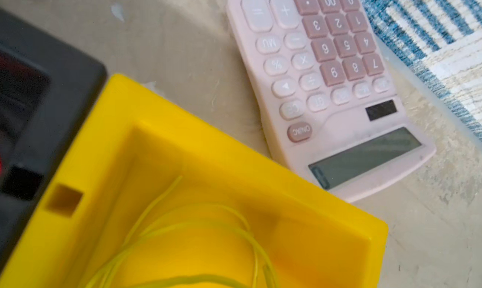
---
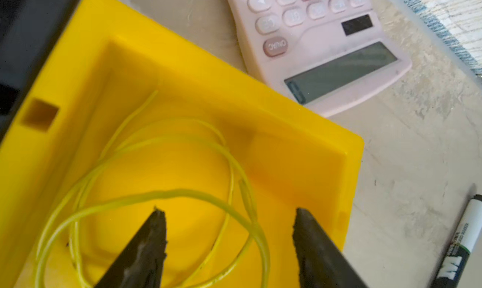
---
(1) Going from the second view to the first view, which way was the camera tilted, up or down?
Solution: up
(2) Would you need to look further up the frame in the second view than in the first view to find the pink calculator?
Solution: yes
